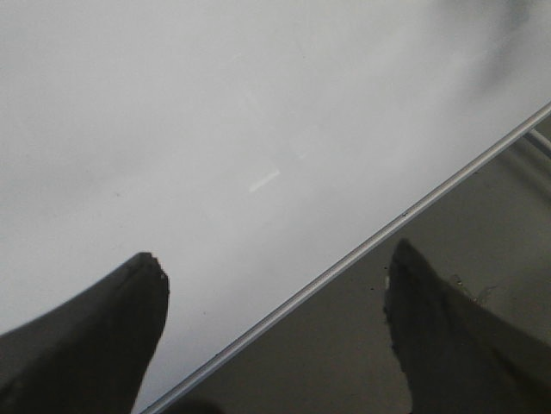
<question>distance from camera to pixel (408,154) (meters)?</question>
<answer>0.460 meters</answer>
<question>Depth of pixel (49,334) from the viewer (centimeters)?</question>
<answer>7.5 centimeters</answer>
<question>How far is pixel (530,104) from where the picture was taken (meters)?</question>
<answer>0.514 meters</answer>
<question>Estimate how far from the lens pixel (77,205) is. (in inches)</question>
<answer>12.9 inches</answer>
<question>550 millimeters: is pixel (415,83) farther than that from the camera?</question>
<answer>no</answer>
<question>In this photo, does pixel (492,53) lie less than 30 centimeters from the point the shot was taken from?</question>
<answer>no</answer>
